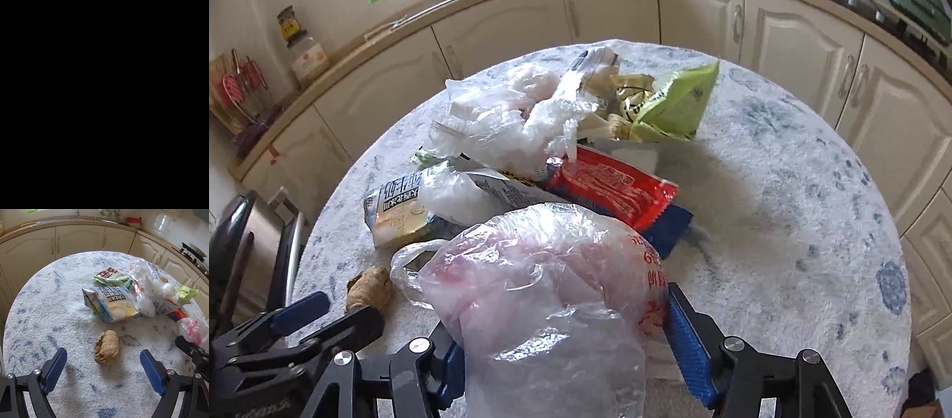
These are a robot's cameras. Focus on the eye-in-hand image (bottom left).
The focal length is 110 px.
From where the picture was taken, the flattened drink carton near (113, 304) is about 6 inches away.
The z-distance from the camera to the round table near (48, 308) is 6 inches.
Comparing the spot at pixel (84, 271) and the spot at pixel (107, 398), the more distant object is the spot at pixel (84, 271).
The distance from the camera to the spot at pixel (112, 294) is 6 inches.
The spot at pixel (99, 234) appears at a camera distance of 29 inches.
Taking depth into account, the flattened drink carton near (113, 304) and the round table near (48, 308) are 4 inches apart.
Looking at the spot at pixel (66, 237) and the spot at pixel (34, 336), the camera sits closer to the spot at pixel (34, 336).
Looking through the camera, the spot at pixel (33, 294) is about 6 inches away.
